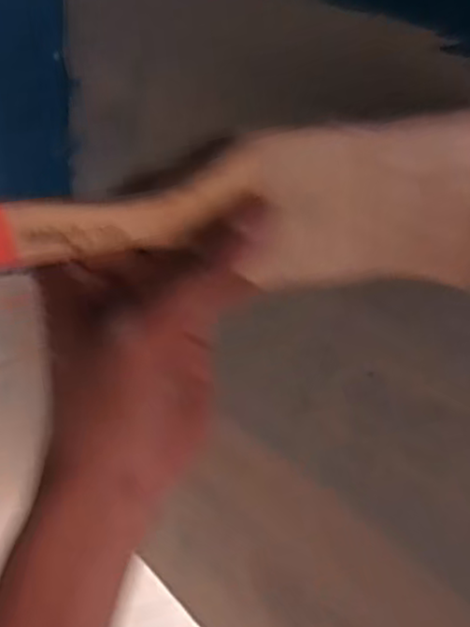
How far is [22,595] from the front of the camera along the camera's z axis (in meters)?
0.264

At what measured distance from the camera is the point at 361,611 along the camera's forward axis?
0.361 meters

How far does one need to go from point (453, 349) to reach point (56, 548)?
6.46 inches

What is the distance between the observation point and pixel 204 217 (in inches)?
9.28

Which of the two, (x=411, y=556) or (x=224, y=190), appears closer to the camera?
(x=224, y=190)

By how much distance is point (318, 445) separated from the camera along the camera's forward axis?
352 millimetres

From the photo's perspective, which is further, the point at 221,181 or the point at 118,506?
the point at 118,506

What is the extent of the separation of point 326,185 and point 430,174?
3.7cm

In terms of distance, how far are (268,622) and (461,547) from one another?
0.587ft

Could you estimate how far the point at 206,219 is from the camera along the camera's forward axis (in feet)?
0.772

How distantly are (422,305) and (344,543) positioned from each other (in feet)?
0.475

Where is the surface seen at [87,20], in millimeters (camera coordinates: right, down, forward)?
(-93, -186, 422)

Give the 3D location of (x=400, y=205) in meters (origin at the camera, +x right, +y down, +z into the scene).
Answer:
(0.056, -0.037, 0.235)

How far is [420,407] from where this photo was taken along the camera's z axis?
28.9 centimetres

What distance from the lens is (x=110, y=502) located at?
255 millimetres

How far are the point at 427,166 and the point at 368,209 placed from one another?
2.5cm

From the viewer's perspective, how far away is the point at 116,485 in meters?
0.253

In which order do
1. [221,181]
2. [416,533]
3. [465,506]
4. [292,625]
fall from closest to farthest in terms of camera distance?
[221,181]
[465,506]
[416,533]
[292,625]

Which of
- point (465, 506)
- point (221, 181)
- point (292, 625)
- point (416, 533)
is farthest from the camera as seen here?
point (292, 625)

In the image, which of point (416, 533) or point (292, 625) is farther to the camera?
point (292, 625)

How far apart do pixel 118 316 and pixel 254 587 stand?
0.878 ft

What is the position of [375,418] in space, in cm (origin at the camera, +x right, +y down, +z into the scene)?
(6.1, 4.5, 31.2)

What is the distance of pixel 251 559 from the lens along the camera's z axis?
43.0 centimetres
